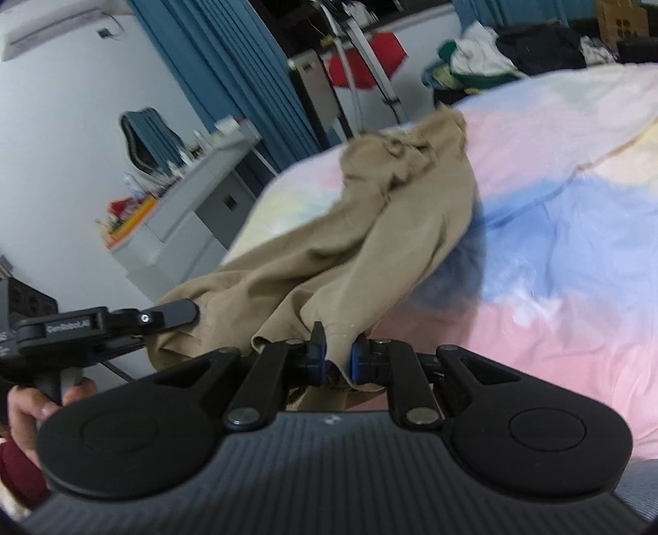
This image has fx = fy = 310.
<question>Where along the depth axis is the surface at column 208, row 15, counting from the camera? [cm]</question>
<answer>149.2cm</answer>
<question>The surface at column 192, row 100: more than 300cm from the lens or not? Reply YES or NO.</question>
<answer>NO</answer>
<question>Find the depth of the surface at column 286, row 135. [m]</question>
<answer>2.065m</answer>
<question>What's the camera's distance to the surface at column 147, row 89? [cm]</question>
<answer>164.4cm</answer>
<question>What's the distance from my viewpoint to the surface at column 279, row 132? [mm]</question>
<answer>2061mm</answer>
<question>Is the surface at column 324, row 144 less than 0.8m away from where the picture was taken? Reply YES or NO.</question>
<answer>NO</answer>
